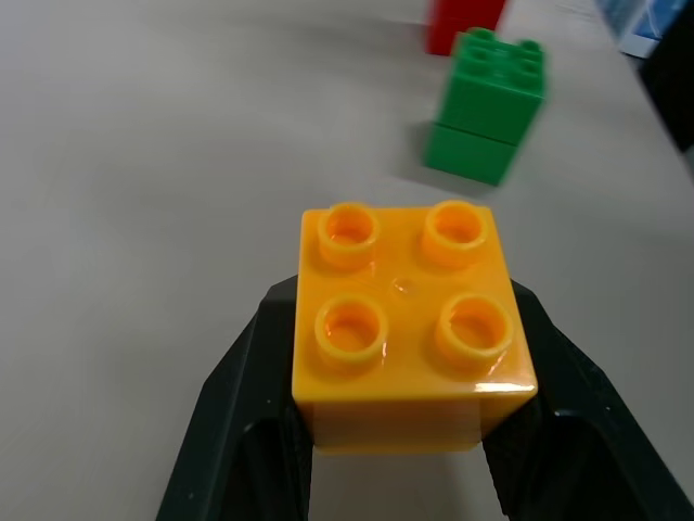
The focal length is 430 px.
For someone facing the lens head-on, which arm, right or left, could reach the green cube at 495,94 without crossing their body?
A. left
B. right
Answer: A
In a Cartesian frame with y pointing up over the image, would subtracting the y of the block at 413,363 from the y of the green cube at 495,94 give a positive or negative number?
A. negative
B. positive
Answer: B
